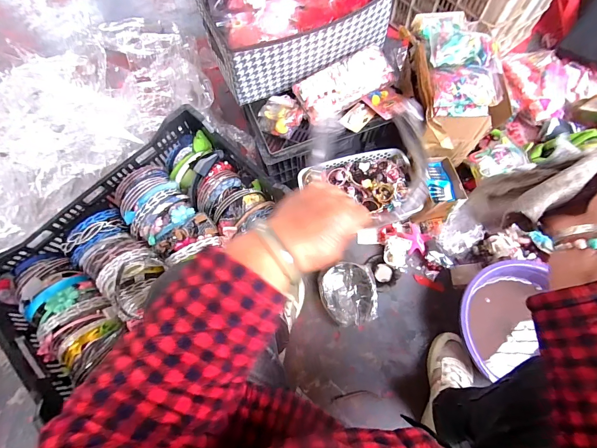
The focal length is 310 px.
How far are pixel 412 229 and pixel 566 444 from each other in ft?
1.894

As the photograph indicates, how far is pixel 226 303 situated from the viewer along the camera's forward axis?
249 mm

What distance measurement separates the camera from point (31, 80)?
782mm

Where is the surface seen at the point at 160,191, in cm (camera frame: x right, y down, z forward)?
(-32.3, -7.7, 72.5)

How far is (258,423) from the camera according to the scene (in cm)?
33.9

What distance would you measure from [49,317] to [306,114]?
0.693 m

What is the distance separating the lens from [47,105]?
2.698 ft

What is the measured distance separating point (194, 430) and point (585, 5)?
160.0 centimetres

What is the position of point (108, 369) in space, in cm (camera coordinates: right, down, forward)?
(-14.9, 11.4, 24.3)

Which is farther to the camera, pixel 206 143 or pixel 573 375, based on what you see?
pixel 206 143

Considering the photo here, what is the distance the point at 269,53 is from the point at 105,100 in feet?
1.941

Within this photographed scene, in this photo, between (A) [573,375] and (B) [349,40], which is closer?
(A) [573,375]

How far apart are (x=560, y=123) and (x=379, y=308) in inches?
29.35

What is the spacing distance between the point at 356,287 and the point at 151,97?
2.908ft

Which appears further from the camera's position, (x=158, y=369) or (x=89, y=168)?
(x=89, y=168)

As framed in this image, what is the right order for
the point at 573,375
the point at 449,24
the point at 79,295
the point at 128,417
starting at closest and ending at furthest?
the point at 128,417 → the point at 573,375 → the point at 79,295 → the point at 449,24

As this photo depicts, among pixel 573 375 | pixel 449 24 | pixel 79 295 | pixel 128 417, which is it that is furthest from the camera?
pixel 449 24

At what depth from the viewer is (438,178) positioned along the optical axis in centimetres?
79.4

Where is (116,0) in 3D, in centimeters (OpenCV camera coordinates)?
(-76.0, -93.3, 129.7)

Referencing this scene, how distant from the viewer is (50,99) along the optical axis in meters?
0.830

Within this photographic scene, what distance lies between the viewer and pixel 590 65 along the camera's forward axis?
1.008 metres

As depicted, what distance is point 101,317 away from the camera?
651 millimetres

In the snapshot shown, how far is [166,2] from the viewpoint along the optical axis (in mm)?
1267
